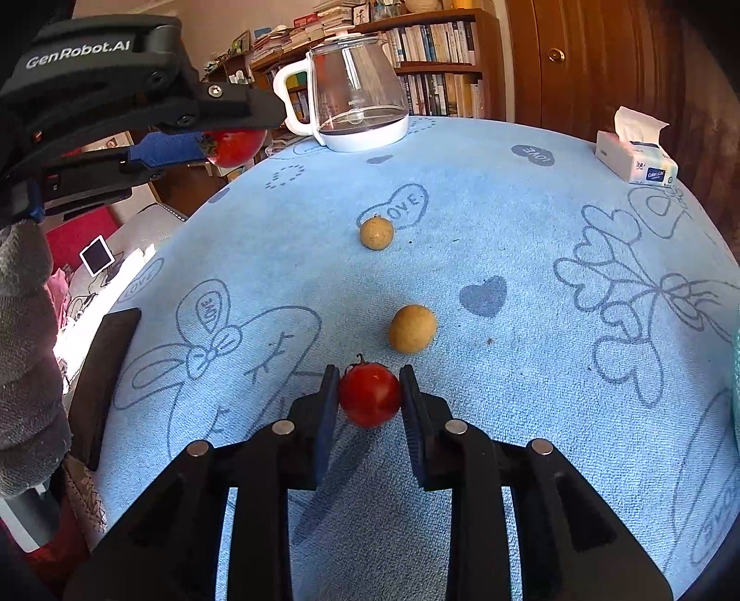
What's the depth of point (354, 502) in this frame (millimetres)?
Point (354, 502) sits about 106 millimetres away.
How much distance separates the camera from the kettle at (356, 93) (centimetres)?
33.1 centimetres or so.
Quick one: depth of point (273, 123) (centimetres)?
Looks like 9.5 centimetres.
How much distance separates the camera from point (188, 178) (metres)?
It's about 3.231 metres away.
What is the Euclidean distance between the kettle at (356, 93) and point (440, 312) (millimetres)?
Approximately 353 millimetres.
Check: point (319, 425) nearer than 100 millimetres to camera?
Yes
